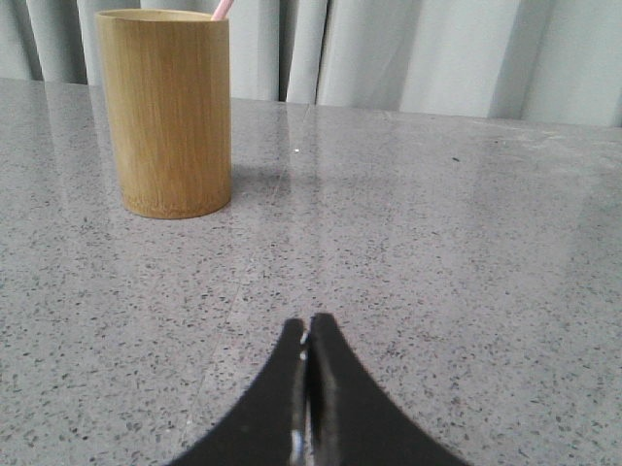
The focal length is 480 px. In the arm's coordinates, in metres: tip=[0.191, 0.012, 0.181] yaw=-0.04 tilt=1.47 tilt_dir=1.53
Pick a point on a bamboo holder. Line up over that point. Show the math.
Bamboo holder: at (165, 57)
Where the gripper would land: below the picture
Error right in the picture ≈ -0.087 m
Error up in the picture ≈ 0.204 m
Picture right, in the arm's axes = (cos(yaw), sin(yaw)) = (cos(-0.04), sin(-0.04)) = (0.999, -0.040)
Picture up, in the arm's axes = (-sin(yaw), cos(yaw)) = (0.040, 0.999)
Move = error right × picture right + error up × picture up = -0.087 × (0.999, -0.040) + 0.204 × (0.040, 0.999) = (-0.079, 0.207) m
Goal = tip + move = (0.191, 0.012) + (-0.079, 0.207) = (0.112, 0.219) m
Length of the move = √((-0.079)² + 0.207²) = 0.222 m
Lined up to begin with (within 0.02 m)? 0.222 ≥ 0.02, so no
